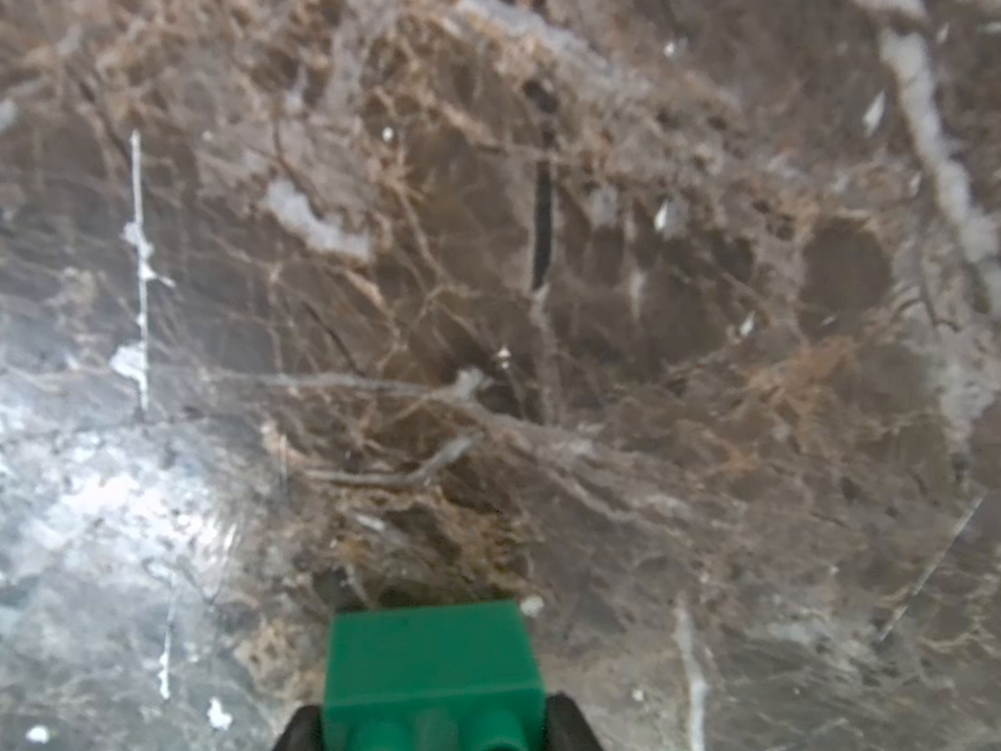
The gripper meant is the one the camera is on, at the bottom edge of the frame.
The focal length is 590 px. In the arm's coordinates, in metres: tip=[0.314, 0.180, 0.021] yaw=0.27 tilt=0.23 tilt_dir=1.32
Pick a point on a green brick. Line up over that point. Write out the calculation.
Green brick: at (434, 675)
Going straight down, the gripper lands at: (439, 735)
Gap right in the picture: about -0.001 m
Gap up in the picture: about 0.015 m
Picture right, in the arm's axes = (cos(yaw), sin(yaw)) = (cos(0.27), sin(0.27)) = (0.964, 0.267)
Picture up, in the arm's axes = (-sin(yaw), cos(yaw)) = (-0.267, 0.964)
Move = gap right * picture right + gap up * picture up = -0.001 * (0.964, 0.267) + 0.015 * (-0.267, 0.964) = (-0.005, 0.014) m
New position = tip + move = (0.314, 0.180) + (-0.005, 0.014) = (0.309, 0.194) m
Distance to move = sqrt((-0.005)^2 + 0.014^2) = 0.015 m
Lined up before the move (within 0.02 m)? 0.015 < 0.02, so yes
